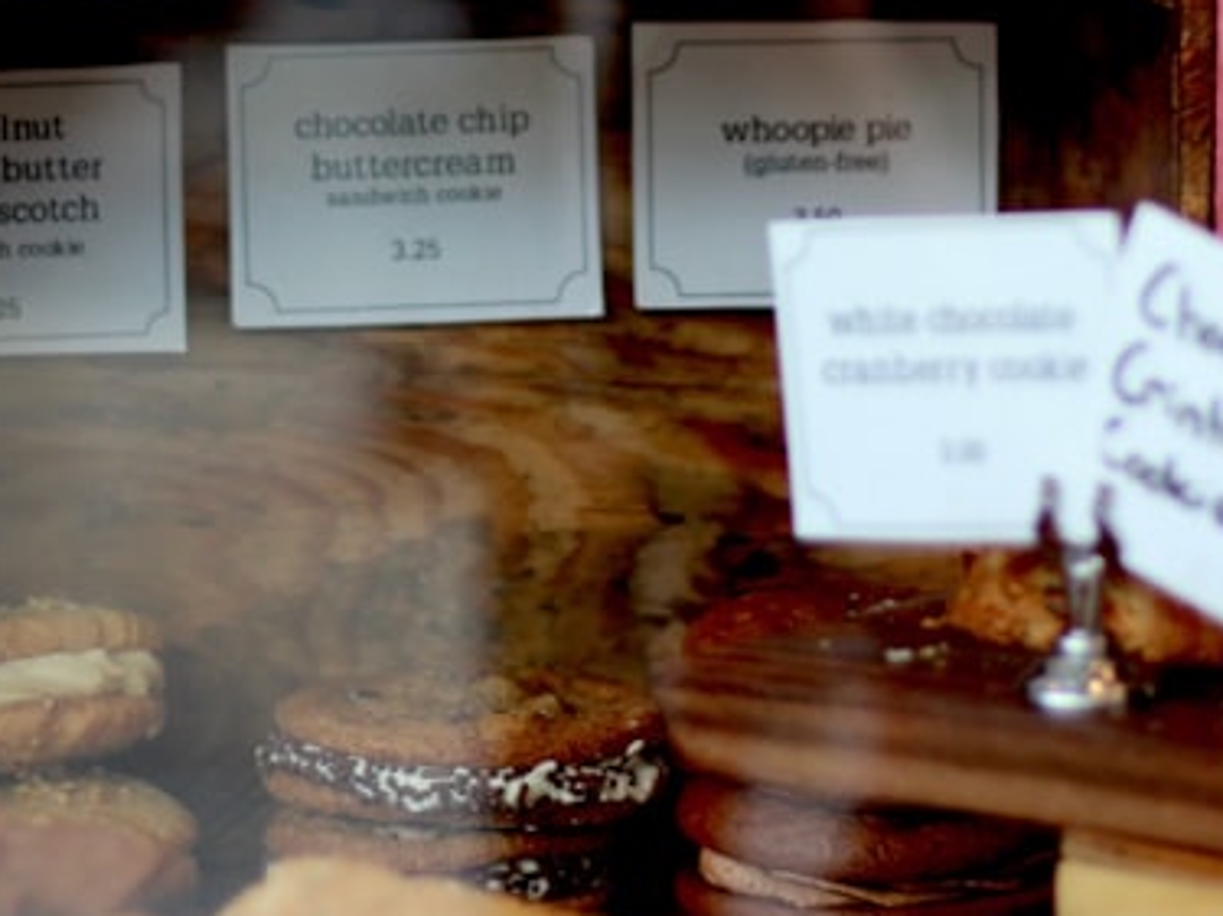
Assess if the surface at 980,454 is at a larger distance from the camera than the surface at 513,360.
[A] Yes
[B] No
B

Please tell me the depth of the round cookie at 468,751 as seen from the camera.
[A] 38.2 inches
[B] 135.2 inches
[C] 71.9 inches
[D] 254.3 inches
A

Estimate depth: the surface at 402,86.
[A] 171.1 inches
[B] 40.4 inches
[C] 83.1 inches
B

camera to the surface at 1188,327 distance pls
[A] 34.5 inches
[B] 57.6 inches
A

